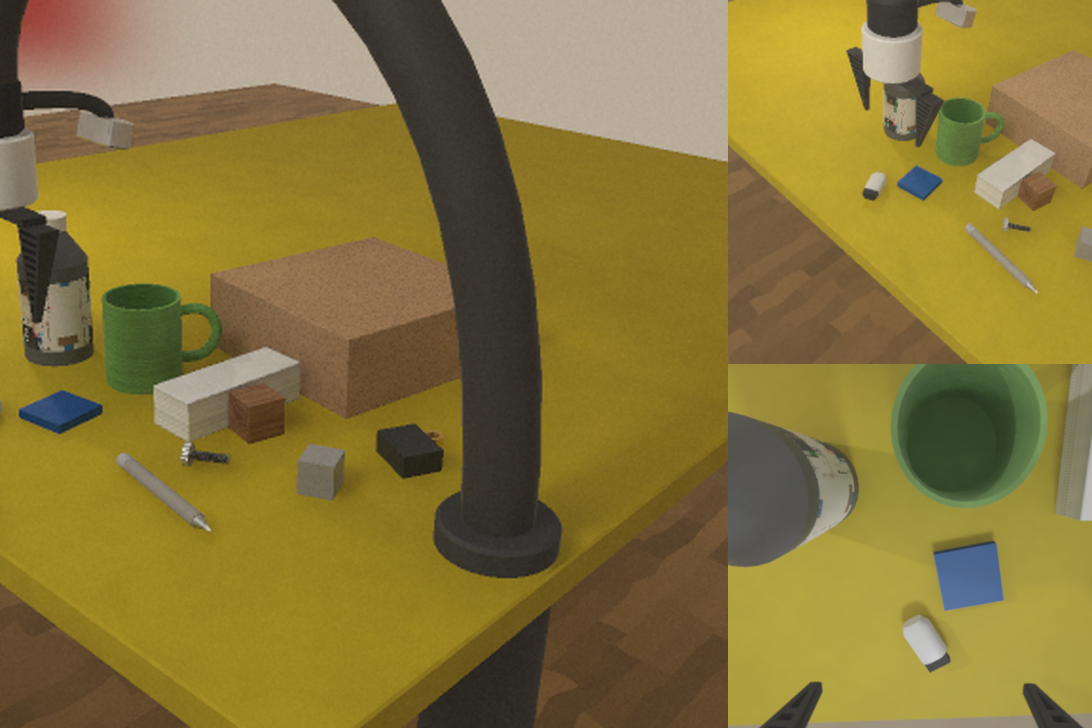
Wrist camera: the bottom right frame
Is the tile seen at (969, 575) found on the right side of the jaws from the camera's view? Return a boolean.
True
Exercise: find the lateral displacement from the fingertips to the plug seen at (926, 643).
0.1 inches right.
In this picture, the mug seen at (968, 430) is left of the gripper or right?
Right.
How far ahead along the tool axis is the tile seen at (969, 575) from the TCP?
3.5 inches.
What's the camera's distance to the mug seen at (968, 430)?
7.6 inches.
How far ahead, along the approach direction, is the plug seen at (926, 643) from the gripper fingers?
3.2 inches.
